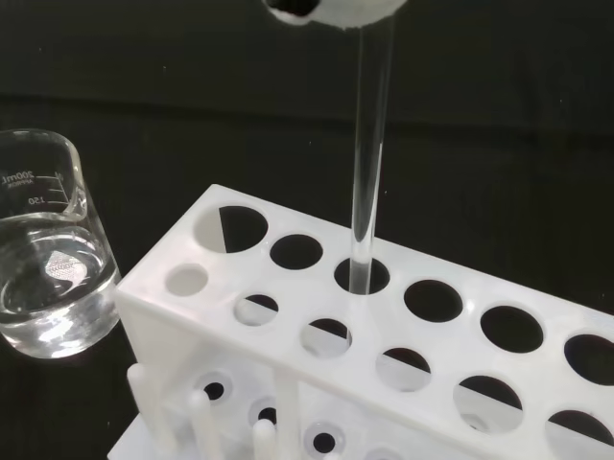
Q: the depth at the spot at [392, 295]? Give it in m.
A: Its depth is about 0.218 m.
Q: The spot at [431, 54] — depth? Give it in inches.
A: Roughly 20.2 in from the viewpoint.
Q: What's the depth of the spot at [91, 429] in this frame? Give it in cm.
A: 27.5 cm, roughly.
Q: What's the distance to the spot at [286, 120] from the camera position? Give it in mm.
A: Around 448 mm.
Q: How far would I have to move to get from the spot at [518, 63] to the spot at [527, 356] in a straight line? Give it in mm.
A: approx 369 mm
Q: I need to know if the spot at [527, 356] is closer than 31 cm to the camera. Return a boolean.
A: true
